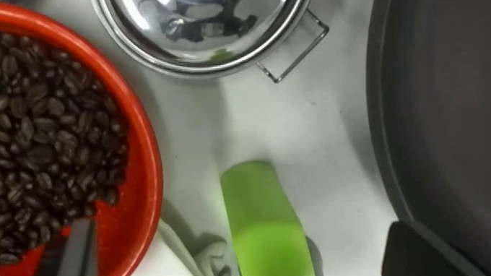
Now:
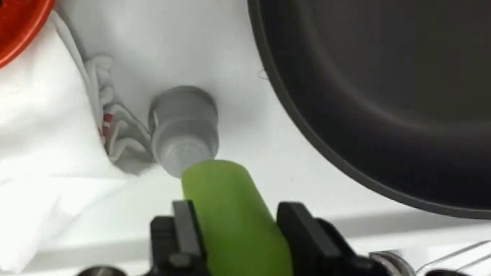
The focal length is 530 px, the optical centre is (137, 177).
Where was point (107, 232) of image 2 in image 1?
out of view
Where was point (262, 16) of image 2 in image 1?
[407, 199]
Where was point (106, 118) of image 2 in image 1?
out of view
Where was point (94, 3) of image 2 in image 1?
[193, 189]
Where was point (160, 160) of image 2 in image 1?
out of view
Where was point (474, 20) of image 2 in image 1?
out of view
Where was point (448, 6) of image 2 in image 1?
out of view
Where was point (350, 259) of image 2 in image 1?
on the gripper
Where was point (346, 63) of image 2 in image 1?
out of view
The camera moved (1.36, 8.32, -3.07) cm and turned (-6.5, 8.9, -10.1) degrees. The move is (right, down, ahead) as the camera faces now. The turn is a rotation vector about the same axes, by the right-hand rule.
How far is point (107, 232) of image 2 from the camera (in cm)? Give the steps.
Same point in image 1: out of view, so can't triangulate
Estimated depth ≈ 41.1 cm
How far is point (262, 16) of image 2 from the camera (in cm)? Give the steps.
Same point in image 1: (407, 199)
Lens distortion: small
Without the rotation = (407, 199) rotated by (6.5, -8.9, 10.1) degrees = (308, 177)
Disparity in y = 177 − 16 = 161 px
Pixels from centre = 177 − 177 = 0 px
Depth = (focal length × move down − pixels from centre × move ahead) ÷ disparity = (530 × 8.32 − 0 × (-3.07)) ÷ 161 = (4409.6 − 0) ÷ 161 = 4409.6 ÷ 161 = 27.4 cm
